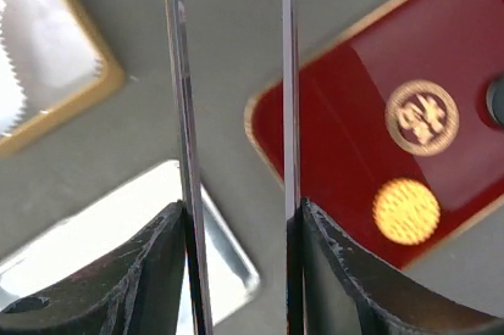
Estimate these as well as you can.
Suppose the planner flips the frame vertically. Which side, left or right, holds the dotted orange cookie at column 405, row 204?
Right

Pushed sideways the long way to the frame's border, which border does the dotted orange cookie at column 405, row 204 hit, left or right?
Left

